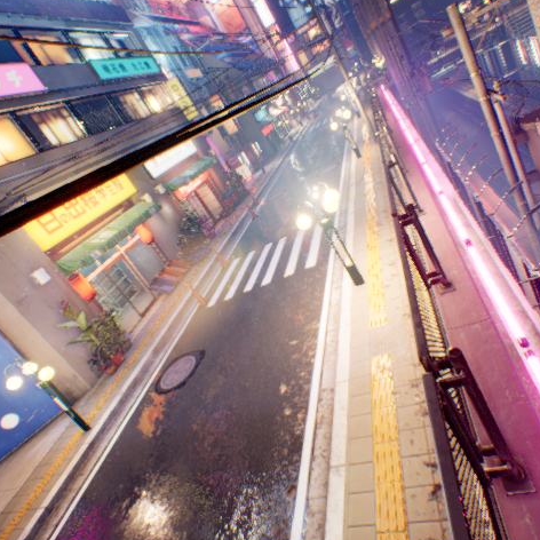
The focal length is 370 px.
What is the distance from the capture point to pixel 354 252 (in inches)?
371

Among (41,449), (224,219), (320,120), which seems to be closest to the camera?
(41,449)

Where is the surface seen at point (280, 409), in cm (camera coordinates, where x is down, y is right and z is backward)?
(240, 19, -662)

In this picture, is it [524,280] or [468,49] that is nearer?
[524,280]

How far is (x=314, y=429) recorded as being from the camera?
5.87 meters

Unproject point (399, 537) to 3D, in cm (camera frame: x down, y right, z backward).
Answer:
(268, 131, -393)

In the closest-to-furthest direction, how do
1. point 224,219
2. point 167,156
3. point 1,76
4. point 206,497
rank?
point 206,497 → point 1,76 → point 167,156 → point 224,219

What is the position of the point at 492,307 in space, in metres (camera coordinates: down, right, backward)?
(0.54, 3.33, -5.54)

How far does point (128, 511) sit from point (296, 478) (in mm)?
3289

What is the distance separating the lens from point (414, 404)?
16.5ft

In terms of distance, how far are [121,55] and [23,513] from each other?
67.1ft

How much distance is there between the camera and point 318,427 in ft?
19.2

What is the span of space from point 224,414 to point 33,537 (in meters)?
4.22

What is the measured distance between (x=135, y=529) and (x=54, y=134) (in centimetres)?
1351

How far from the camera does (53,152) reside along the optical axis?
12680 millimetres

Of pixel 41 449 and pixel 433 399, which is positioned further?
pixel 41 449

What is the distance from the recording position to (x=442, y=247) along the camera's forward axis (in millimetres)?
5707

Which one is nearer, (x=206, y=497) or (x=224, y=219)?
(x=206, y=497)

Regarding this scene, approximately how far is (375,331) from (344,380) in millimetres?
1101

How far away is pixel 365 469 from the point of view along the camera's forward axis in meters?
4.68

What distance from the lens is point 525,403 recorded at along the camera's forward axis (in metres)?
3.24

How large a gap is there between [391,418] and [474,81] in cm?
682

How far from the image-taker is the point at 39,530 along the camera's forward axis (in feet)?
24.4
